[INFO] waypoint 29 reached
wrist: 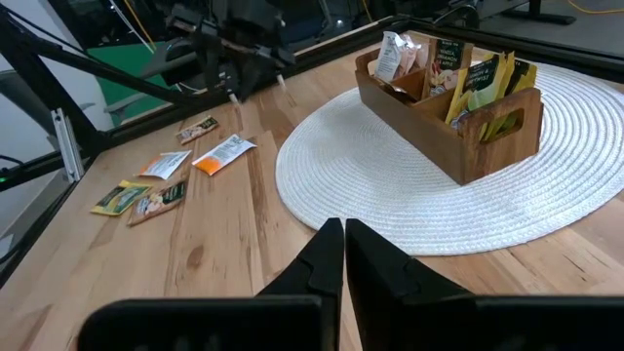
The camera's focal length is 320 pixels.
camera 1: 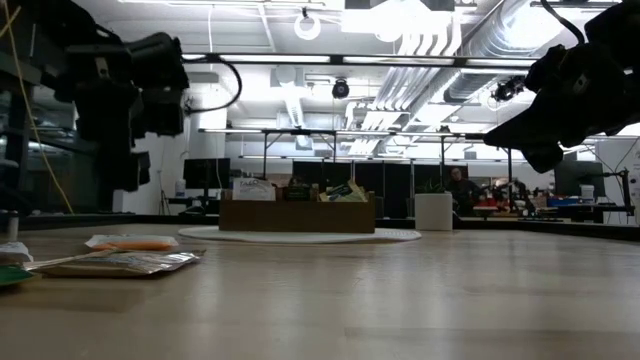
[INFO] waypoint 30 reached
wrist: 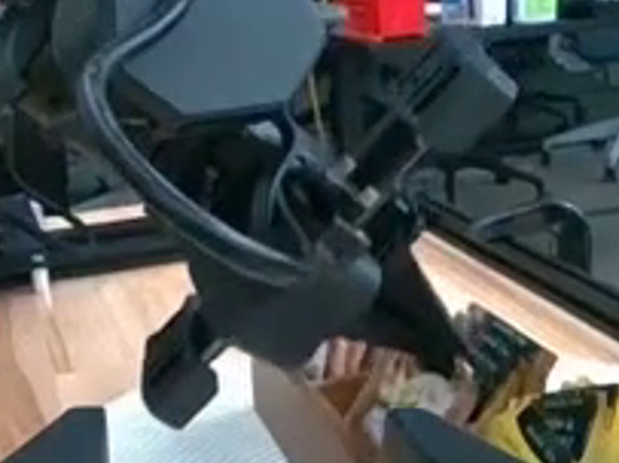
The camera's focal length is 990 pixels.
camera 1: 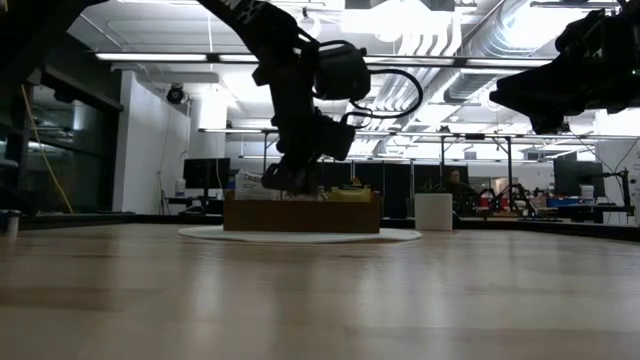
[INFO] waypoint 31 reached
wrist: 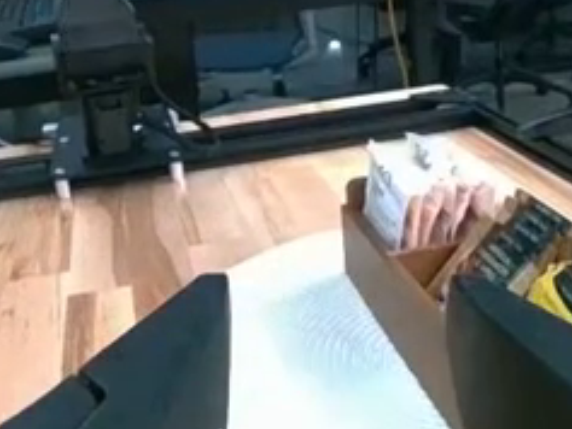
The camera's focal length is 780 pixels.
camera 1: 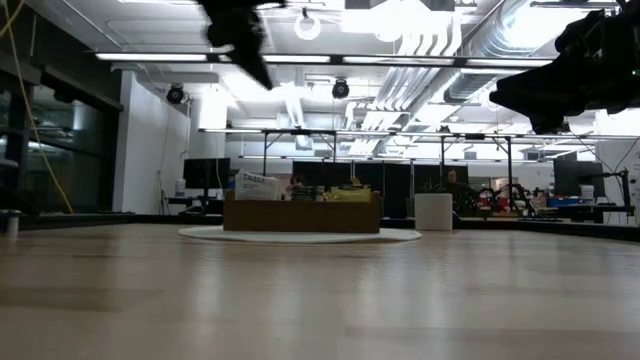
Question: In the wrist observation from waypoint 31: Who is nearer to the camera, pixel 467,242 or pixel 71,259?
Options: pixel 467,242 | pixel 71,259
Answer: pixel 467,242

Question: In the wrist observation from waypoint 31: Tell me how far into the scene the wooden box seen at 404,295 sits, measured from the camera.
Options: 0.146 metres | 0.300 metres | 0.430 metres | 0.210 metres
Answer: 0.430 metres

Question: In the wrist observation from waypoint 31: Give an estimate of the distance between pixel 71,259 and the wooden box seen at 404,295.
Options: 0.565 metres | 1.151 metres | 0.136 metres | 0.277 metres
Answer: 0.277 metres

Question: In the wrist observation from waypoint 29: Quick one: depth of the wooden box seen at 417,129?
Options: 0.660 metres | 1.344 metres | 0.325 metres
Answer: 0.325 metres

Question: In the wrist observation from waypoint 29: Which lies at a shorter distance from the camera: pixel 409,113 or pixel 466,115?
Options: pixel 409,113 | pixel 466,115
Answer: pixel 466,115

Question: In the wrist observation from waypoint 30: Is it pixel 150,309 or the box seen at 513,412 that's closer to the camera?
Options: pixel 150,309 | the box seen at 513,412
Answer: the box seen at 513,412

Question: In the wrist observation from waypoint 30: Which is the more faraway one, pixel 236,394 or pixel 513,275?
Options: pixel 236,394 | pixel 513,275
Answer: pixel 513,275

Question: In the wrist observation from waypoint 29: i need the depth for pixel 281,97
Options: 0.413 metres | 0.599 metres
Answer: 0.599 metres

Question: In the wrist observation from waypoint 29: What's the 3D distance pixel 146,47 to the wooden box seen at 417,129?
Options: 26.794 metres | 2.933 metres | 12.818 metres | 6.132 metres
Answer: 2.933 metres

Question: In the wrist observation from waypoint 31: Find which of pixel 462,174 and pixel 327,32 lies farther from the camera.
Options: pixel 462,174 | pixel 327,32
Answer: pixel 327,32

